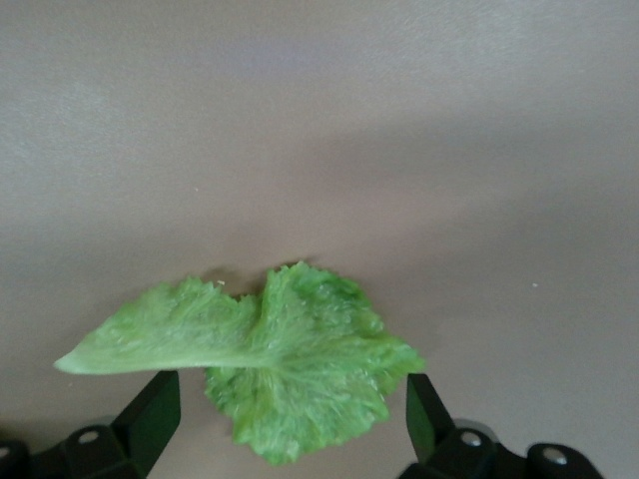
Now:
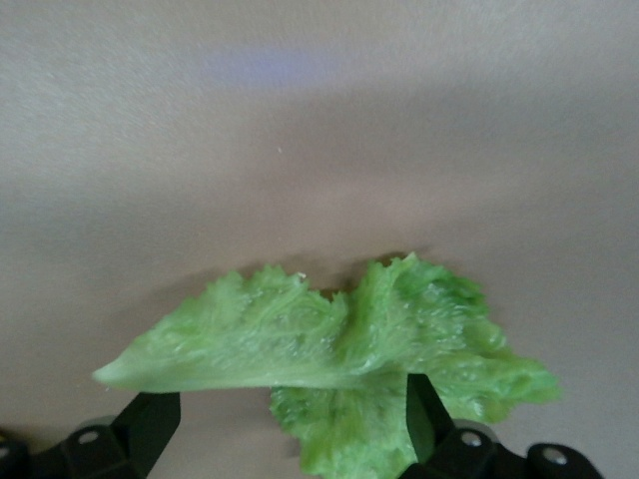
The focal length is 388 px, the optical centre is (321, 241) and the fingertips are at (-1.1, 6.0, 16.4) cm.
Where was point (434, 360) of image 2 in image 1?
[326, 343]
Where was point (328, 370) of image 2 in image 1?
[239, 353]
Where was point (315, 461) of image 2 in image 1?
[241, 431]
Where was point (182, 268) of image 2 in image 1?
[128, 281]
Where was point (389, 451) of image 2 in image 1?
[300, 419]
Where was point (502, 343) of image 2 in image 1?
[381, 327]
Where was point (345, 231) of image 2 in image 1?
[252, 248]
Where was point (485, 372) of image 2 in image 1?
[362, 349]
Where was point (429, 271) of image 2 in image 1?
[318, 275]
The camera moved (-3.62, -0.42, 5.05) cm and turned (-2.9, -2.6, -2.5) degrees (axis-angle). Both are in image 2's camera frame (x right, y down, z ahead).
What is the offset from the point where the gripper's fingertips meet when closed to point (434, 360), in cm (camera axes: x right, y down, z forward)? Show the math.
Same point in image 1: (326, 343)
Lens distortion: small
With the camera's turn undone = (326, 343) rotated by (2.9, 2.6, 2.5) degrees = (339, 323)
Parallax in x = 339 - 434 = -95 px
Pixels from centre = 339 - 321 = 18 px
Depth = (focal length * move right - pixels from centre * move ahead) / parallax = (388 * (-3.62) - 18 * 5.05) / (-95) = (-1404.56 - 90.9) / (-95) = -1495.46 / (-95) = 15.7 cm
Right of the camera = (x - centre x) * depth / focal length = (434 - 321) * 15.7 / 388 = 4.6 cm
Down from the camera = (y - centre y) * depth / focal length = (360 - 241) * 15.7 / 388 = 4.8 cm
From the fingertips = (right, down, depth) - fingertips = (4.6, 4.8, 15.7) - (-1.1, 6.0, 16.4) = (5.7, -1.2, -0.7) cm
Between the fingers? no
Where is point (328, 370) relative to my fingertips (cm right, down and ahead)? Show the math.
Same point in image 1: (239, 353)
Lens distortion: small
With the camera's turn undone = (239, 353) rotated by (2.9, 2.6, 2.5) degrees = (254, 328)
Parallax in x = 254 - 328 = -74 px
Pixels from centre = 254 - 321 = -67 px
Depth = (focal length * move right - pixels from centre * move ahead) / parallax = (388 * (-3.62) - (-67) * 5.05) / (-74) = (-1404.56 - (-338.35)) / (-74) = -1066.21 / (-74) = 14.4 cm
Right of the camera = (x - centre x) * depth / focal length = (328 - 321) * 14.4 / 388 = 0.3 cm
Down from the camera = (y - centre y) * depth / focal length = (370 - 241) * 14.4 / 388 = 4.8 cm
From the fingertips = (right, down, depth) - fingertips = (0.3, 4.8, 14.4) - (-1.1, 6.0, 16.4) = (1.4, -1.2, -2.0) cm
Between the fingers? maybe
